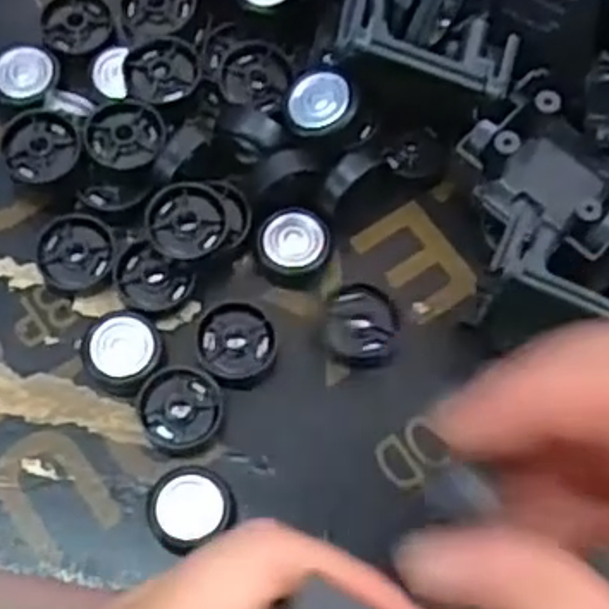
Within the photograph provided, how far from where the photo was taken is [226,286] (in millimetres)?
302

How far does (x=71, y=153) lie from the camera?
0.297 meters

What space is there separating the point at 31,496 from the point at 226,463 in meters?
0.056

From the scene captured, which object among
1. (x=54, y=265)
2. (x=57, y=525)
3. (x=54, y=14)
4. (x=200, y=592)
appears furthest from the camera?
(x=54, y=14)

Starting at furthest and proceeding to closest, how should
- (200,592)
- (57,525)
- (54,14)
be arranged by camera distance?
(54,14), (57,525), (200,592)

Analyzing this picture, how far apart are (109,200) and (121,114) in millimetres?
26

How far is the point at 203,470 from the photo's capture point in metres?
0.270

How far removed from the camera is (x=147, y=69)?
309 millimetres

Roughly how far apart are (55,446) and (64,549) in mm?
31

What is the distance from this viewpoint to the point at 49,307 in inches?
11.54

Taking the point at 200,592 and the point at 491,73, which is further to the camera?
the point at 491,73

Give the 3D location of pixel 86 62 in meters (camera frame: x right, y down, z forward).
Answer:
(-0.071, -0.077, 0.320)

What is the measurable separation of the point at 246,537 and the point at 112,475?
95 millimetres

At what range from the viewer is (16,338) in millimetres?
288

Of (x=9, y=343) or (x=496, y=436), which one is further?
(x=9, y=343)

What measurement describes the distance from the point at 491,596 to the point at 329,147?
15.5cm

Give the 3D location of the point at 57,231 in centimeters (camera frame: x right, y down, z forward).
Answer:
(-7.5, -2.2, 29.6)

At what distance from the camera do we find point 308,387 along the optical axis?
0.290 m

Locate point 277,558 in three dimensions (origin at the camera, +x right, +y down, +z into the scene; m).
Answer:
(-0.005, 0.050, 0.186)

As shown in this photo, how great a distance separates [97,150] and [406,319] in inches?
4.20

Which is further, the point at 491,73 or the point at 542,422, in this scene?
the point at 491,73

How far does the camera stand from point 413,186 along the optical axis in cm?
31.5

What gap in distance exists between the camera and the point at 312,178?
0.964 feet
